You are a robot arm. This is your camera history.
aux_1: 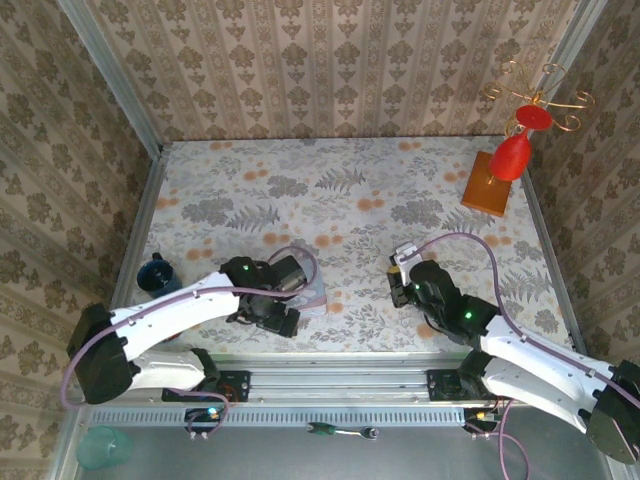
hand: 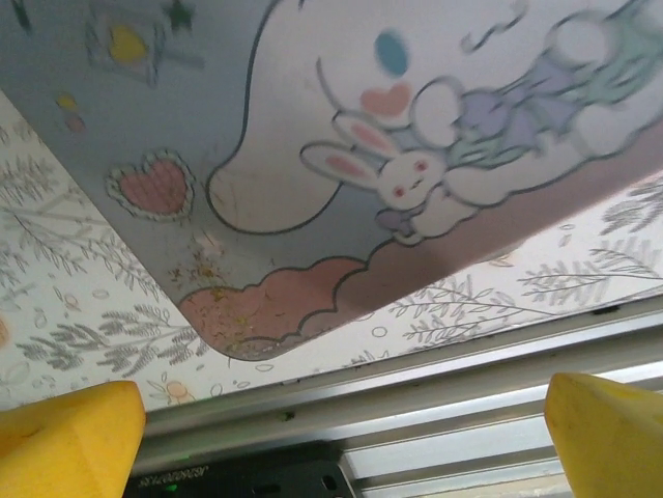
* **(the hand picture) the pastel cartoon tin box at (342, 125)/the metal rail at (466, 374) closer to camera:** pastel cartoon tin box
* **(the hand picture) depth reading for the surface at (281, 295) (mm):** 94
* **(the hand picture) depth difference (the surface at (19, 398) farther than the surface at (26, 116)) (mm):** 136
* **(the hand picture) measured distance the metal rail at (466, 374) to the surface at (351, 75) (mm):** 162
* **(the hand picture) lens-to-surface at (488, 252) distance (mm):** 85
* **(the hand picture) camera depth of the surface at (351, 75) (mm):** 76
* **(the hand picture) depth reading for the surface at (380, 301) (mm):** 92
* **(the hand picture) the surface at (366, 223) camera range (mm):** 86
